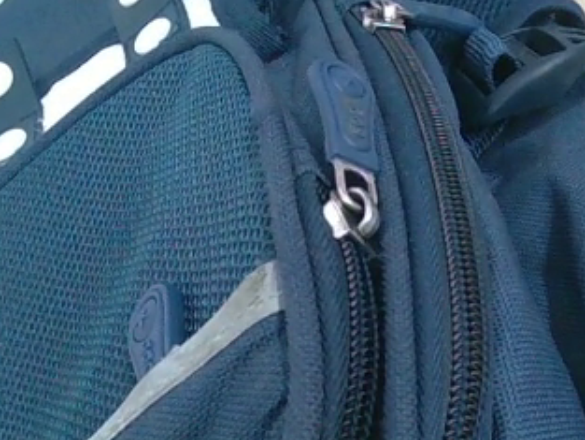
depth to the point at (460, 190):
0.114 m
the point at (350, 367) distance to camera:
0.102 m
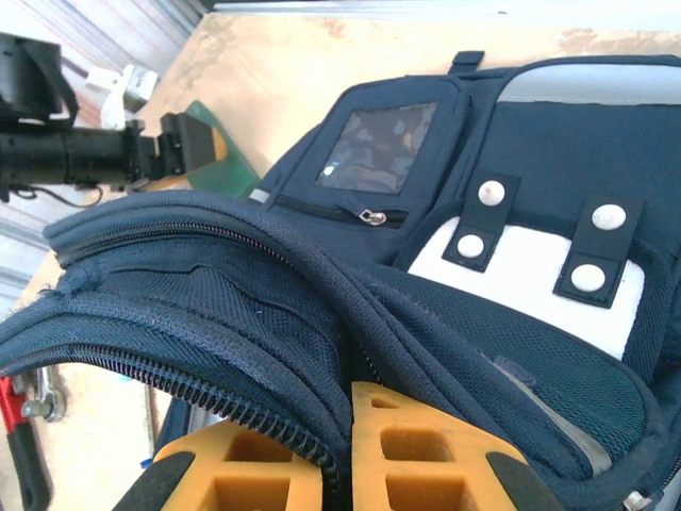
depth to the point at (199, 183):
0.417 m
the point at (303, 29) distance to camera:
0.548 m
